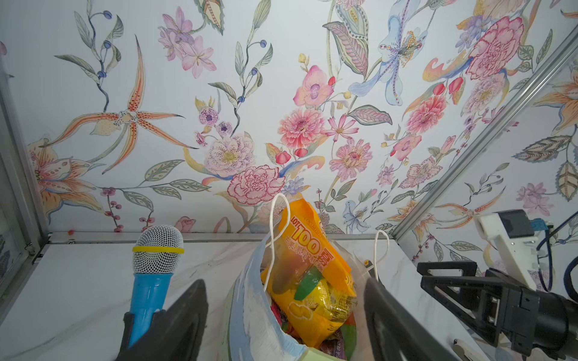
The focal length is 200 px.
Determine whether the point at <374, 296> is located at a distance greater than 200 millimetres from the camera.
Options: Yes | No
No
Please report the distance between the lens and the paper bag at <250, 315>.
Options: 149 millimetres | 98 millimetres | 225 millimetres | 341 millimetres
225 millimetres
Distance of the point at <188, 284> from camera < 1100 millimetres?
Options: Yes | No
Yes
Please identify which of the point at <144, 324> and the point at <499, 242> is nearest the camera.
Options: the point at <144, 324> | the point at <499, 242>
the point at <144, 324>
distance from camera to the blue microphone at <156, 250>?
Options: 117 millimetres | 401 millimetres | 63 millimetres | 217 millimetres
217 millimetres
